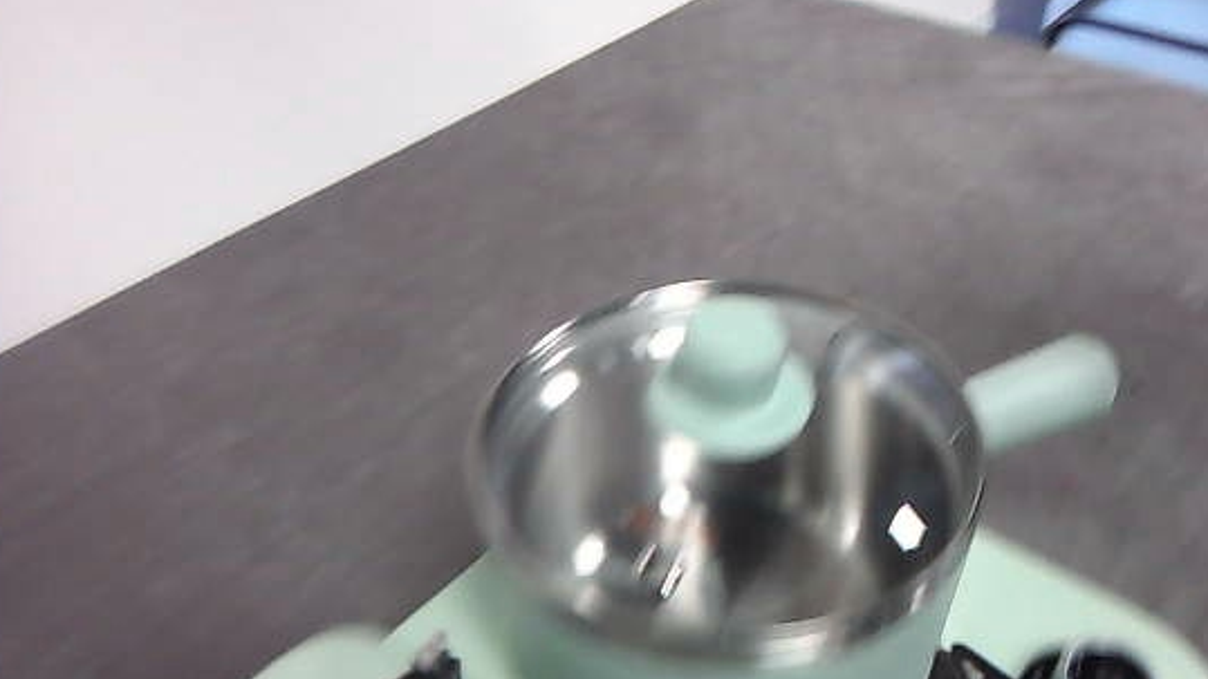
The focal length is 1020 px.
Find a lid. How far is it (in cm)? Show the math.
Location: (646, 514)
Edge pixels: (471, 460), (979, 481)
Size in the image = √((979 - 471)² + (481 - 460)²) = 508 px
Actual size ≈ 15.4 cm
Depth = focal length · actual size / size in the image = 1020 · 15.4 / 508 = 30.9 cm
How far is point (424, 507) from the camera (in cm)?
49.7
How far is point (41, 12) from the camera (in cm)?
52.2
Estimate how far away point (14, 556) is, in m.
0.476
